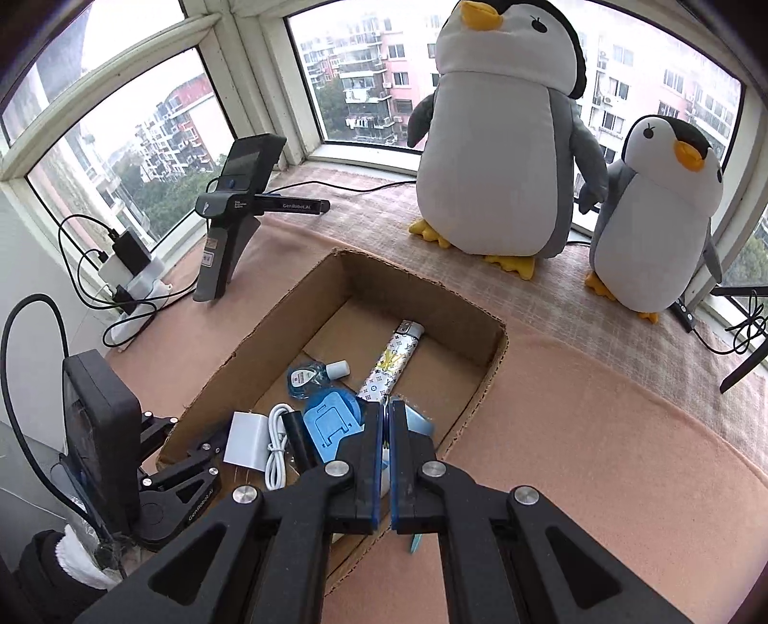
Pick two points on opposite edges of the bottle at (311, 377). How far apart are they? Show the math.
Real span: about 5.5 cm
Endpoints: (287, 389), (346, 362)
Apparent span = sqrt((346 - 287)^2 + (389 - 362)^2) = 65 px
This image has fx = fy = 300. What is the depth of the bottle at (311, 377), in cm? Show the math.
Depth = focal length * real span / apparent span = 300 * 5.5 / 65 = 25.4 cm
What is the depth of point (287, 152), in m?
0.459
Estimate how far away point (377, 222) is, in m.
0.358
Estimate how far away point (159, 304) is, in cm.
33.8
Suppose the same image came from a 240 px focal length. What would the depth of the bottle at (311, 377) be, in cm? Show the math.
Depth = focal length * real span / apparent span = 240 * 5.5 / 65 = 20.3 cm
